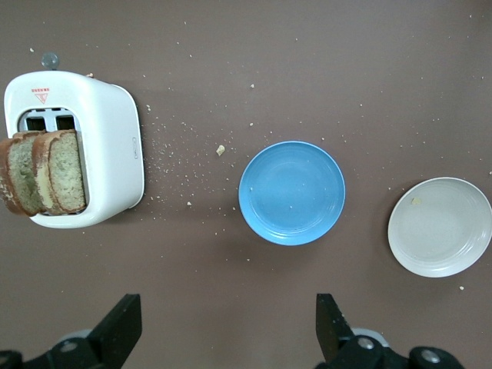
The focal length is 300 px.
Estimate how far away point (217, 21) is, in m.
0.528
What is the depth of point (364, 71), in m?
0.539
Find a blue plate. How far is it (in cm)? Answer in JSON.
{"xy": [293, 184], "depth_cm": 56.8}
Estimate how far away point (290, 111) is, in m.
0.552
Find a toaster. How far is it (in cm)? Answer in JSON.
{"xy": [50, 100], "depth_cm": 39.9}
